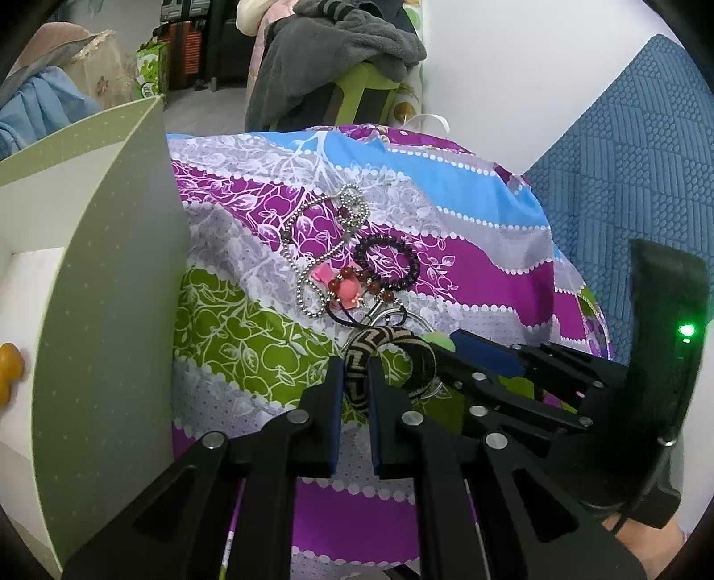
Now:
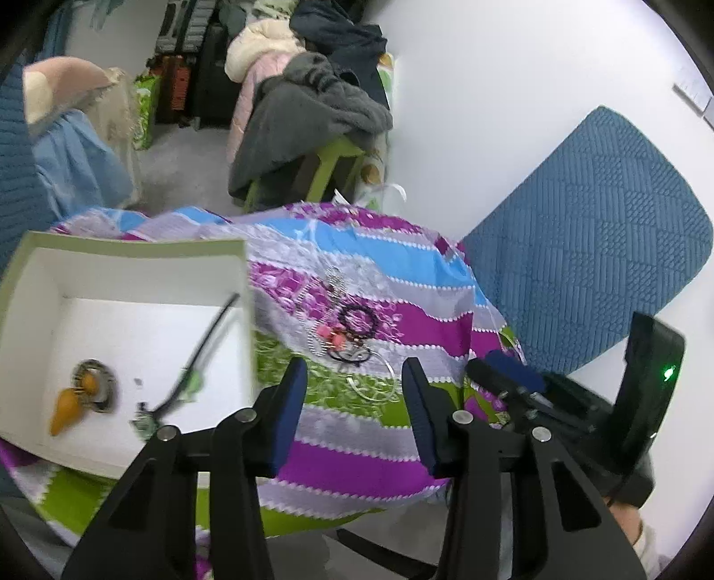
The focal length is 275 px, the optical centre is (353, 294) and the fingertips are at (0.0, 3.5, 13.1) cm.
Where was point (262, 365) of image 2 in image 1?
[205, 330]
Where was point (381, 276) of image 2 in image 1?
[422, 199]
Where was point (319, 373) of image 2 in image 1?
[308, 348]
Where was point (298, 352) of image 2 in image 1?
[271, 309]
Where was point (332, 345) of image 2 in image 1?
[338, 298]
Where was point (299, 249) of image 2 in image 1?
[297, 160]
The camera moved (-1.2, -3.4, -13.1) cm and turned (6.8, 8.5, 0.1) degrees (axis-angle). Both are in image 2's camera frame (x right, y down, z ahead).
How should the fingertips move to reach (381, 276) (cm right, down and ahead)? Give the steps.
In image 1: (422, 199)
Lens distortion: too large to triangulate
Estimated depth ≈ 38.0 cm
Right of the camera = (x − centre x) × depth ÷ focal length = (381 − 353) × 38.0 ÷ 275 = 3.9 cm
Down from the camera = (y − centre y) × depth ÷ focal length = (276 − 294) × 38.0 ÷ 275 = -2.5 cm
Offset = (right, down, depth) − fingertips = (3.9, -2.5, 38.0) − (0.0, 3.5, 13.1) = (3.9, -6.0, 24.9) cm
Between the fingers? no
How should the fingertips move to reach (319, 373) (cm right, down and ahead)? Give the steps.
In image 1: (308, 348)
Lens distortion: small
Corrected for the turn = (308, 348) rotated by (-6.8, -8.5, -0.1) degrees = (263, 386)
Disparity in x = 263 − 319 = -56 px
Pixels from centre = 263 − 353 = -90 px
Depth = (focal length × move right − pixels from centre × move ahead) ÷ disparity = (275 × (-1.2) − (-90) × (-13.1)) ÷ (-56) = (-330 − 1179) ÷ (-56) = -1509 ÷ (-56) = 26.9 cm
Right of the camera ≈ -3.5 cm
Down from the camera ≈ 8.1 cm
Offset = (right, down, depth) − fingertips = (-3.5, 8.1, 26.9) − (0.0, 3.5, 13.1) = (-3.5, 4.6, 13.8) cm
Between the fingers? no
